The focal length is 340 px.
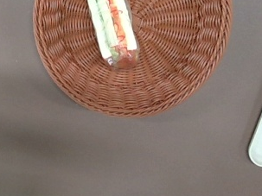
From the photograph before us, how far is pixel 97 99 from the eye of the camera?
1.805ft

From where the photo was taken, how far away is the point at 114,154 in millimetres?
624

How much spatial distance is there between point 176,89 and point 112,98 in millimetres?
104

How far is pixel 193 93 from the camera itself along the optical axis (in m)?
0.547

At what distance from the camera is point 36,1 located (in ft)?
1.618

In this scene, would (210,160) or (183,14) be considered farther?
(210,160)

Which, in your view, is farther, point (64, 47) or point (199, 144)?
point (199, 144)

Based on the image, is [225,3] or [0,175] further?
[0,175]

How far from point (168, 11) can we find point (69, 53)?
171 mm

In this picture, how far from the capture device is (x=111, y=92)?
22.43 inches

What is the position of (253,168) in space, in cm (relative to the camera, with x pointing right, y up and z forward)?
(22.7, -13.4, 65.2)

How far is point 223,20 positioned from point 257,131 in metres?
0.221

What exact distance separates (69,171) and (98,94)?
0.173 m

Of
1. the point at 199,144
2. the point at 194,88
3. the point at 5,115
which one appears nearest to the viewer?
the point at 194,88

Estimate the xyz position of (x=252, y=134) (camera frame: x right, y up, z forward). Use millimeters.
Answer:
(217, -67, 631)

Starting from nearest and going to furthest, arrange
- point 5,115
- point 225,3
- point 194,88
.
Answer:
1. point 225,3
2. point 194,88
3. point 5,115

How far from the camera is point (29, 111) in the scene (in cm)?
59.1

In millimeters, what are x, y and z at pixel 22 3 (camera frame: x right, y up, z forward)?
(-177, 156, 543)

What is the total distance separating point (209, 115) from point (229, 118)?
36 millimetres

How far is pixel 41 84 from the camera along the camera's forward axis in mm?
579

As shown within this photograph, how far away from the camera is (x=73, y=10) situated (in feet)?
1.777

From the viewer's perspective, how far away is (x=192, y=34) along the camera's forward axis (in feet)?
1.852

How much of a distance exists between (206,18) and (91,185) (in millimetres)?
360
